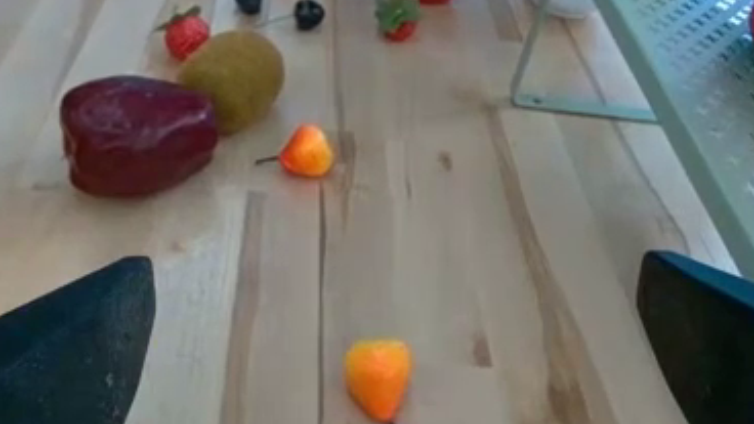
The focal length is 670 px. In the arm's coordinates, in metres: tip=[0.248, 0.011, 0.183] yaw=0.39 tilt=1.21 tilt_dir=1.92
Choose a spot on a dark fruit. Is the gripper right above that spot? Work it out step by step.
Dark fruit: pixel (310, 13)
Spot straight below the gripper: below the image
Error right in the image ≈ -0.027 m
Error up in the image ≈ 0.412 m
Image right, in the arm's axes = (cos(yaw), sin(yaw)) = (cos(0.39), sin(0.39)) = (0.925, 0.380)
Image up, in the arm's axes = (-sin(yaw), cos(yaw)) = (-0.380, 0.925)
Move = error right × image right + error up × image up = -0.027 × (0.925, 0.380) + 0.412 × (-0.380, 0.925) = (-0.182, 0.371) m
Goal = tip + move = (0.248, 0.011) + (-0.182, 0.371) = (0.066, 0.382) m
Length of the move = √((-0.182)² + 0.371²) = 0.413 m
Lined up (within 0.02 m)? 0.413 ≥ 0.02, so no
